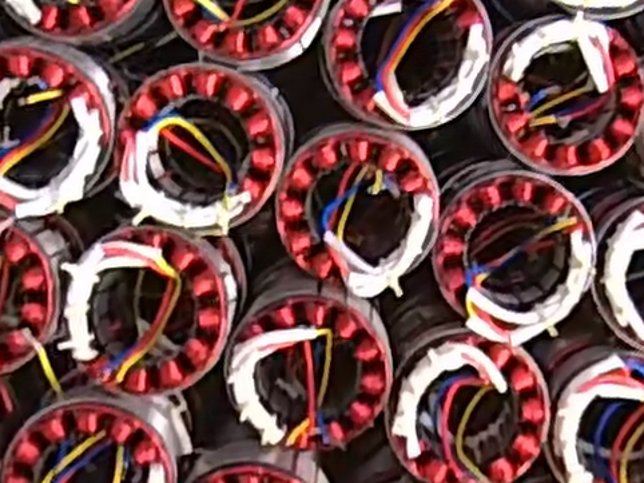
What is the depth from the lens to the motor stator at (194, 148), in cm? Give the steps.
Edge pixels: (117, 146), (290, 146)
Actual span parallel to the image plane ≈ 9.3 cm
Apparent span = 290 - 117 = 173 px
Focal length ≈ 960 px
Distance = focal length · actual span / apparent span = 960 · 9.3 / 173 = 51.6 cm
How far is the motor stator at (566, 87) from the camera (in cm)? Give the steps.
Edge pixels: (566, 16), (566, 177)
Actual span parallel to the image plane ≈ 9.2 cm
Apparent span = 177 - 16 = 161 px
Distance = focal length · actual span / apparent span = 960 · 9.2 / 161 = 54.9 cm
